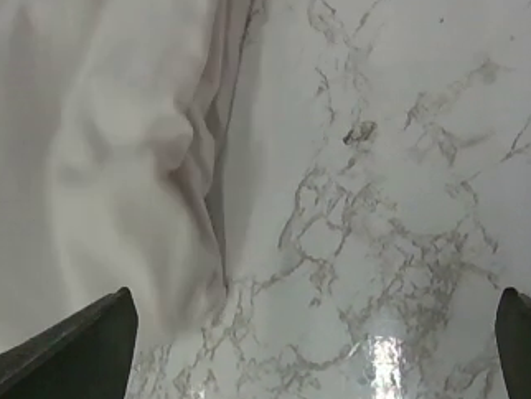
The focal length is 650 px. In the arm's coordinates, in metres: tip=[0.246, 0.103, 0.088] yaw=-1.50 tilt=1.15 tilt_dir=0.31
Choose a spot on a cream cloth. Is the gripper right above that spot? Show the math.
Cream cloth: pixel (7, 154)
Spot straight below the gripper: (421, 327)
Error right in the picture ≈ -0.163 m
Error up in the picture ≈ 0.074 m
Picture right, in the arm's axes = (cos(yaw), sin(yaw)) = (cos(-1.50), sin(-1.50)) = (0.071, -0.997)
Picture up, in the arm's axes = (-sin(yaw), cos(yaw)) = (0.997, 0.071)
Move = error right · picture right + error up · picture up = -0.163 · (0.071, -0.997) + 0.074 · (0.997, 0.071) = (0.062, 0.168) m
Goal = tip + move = (0.246, 0.103) + (0.062, 0.168) = (0.308, 0.271) m
Distance to move = √(0.062² + 0.168²) = 0.179 m
Lined up (within 0.02 m)? 0.179 ≥ 0.02, so no
